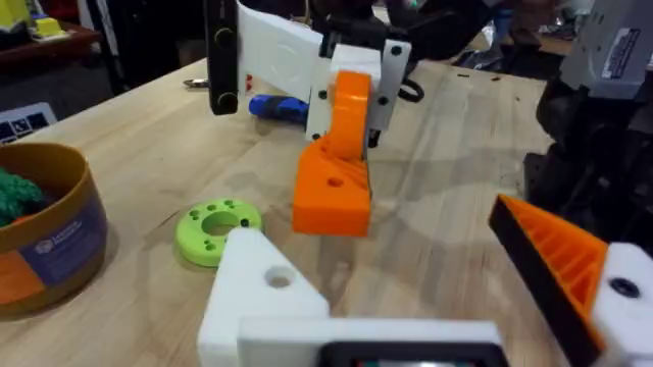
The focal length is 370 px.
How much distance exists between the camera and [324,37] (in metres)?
0.280

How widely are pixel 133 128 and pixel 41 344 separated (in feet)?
1.217

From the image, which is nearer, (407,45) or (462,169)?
(407,45)

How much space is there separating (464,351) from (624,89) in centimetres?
36.5

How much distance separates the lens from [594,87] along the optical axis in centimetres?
35.0

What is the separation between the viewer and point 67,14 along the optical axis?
10.527ft

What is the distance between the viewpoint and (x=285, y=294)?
119 millimetres

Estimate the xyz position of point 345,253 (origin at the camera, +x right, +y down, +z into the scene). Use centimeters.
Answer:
(2.3, 6.9, 38.8)

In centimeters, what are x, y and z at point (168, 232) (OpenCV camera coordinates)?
(-16.8, 4.9, 40.3)

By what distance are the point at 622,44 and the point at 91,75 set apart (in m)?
3.766

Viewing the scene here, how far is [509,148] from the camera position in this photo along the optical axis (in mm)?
588

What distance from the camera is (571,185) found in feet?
1.374

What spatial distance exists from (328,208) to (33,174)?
0.346 metres

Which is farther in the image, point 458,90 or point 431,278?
point 458,90

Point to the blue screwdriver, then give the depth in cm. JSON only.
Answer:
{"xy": [278, 107], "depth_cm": 60.5}

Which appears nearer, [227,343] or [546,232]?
[227,343]

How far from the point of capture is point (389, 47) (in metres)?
0.266

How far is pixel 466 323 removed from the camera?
4.07 inches
